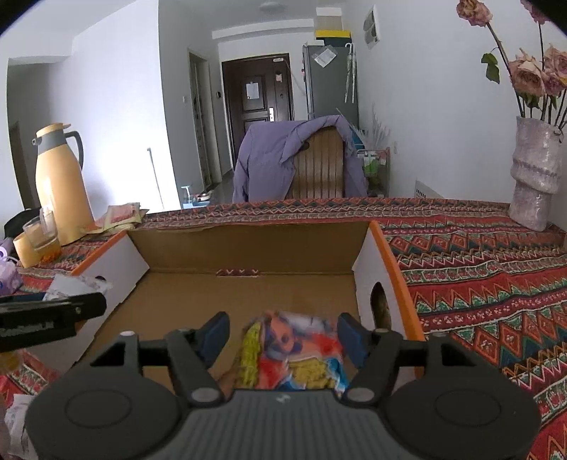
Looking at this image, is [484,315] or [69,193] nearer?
[484,315]

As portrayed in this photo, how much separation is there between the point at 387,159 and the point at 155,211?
7.949ft

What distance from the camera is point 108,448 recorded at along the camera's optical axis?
0.104 ft

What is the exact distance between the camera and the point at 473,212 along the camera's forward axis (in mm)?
468

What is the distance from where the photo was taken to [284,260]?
316 millimetres

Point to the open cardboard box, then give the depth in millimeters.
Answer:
(248, 244), 311 millimeters

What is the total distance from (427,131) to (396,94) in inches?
20.27

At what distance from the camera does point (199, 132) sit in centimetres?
319.5

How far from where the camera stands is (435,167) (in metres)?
1.08

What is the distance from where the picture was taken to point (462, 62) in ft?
2.04

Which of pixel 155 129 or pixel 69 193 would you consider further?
pixel 155 129

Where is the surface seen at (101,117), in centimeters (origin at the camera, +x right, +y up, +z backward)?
(-206.5, 156.6, -213.6)

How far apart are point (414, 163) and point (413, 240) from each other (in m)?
1.20

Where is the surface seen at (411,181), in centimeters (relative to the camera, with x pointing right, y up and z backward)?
(75.6, 44.4, -140.3)

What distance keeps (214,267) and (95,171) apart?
3.21 m

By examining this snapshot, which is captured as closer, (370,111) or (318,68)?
(370,111)

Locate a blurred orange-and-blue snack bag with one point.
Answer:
(294, 354)

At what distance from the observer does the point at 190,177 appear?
116.31 inches

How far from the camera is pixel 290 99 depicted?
3960mm
